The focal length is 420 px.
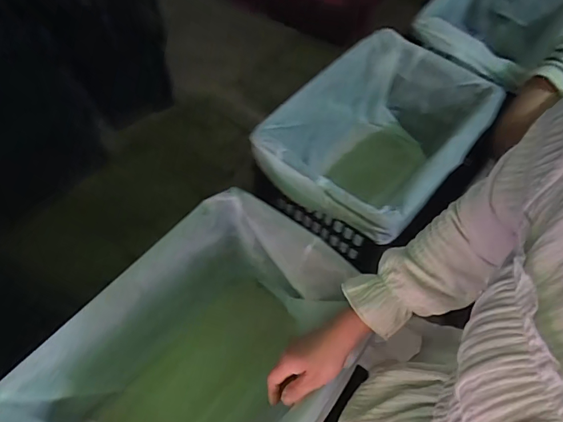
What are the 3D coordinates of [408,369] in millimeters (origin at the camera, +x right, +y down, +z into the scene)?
(138, 172, 455)

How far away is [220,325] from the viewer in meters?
0.759

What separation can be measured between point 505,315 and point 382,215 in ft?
1.369

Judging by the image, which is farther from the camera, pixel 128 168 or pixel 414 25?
pixel 128 168

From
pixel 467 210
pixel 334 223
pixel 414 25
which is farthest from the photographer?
pixel 414 25

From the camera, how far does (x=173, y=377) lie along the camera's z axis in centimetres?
72.0

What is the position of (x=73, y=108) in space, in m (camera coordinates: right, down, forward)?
(-0.755, -0.372, 1.525)

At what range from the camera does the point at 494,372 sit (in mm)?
242

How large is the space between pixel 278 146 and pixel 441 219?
0.343 m

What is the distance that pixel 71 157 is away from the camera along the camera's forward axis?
161.6 centimetres

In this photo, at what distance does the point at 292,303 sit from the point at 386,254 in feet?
0.908

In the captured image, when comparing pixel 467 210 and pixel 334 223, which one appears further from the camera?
pixel 334 223

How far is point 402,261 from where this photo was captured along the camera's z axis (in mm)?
475

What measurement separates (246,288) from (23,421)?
0.408 m

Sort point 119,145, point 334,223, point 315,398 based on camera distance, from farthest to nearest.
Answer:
1. point 119,145
2. point 334,223
3. point 315,398

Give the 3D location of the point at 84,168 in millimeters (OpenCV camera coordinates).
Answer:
(-776, -167, 1653)

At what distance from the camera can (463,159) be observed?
78.7 centimetres

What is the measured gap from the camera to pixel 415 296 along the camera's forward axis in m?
0.469

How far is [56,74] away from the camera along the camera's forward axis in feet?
4.600

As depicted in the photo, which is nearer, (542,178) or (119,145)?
(542,178)

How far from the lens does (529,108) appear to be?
0.815m

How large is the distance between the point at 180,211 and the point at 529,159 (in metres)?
1.323

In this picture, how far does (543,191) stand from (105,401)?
706 millimetres
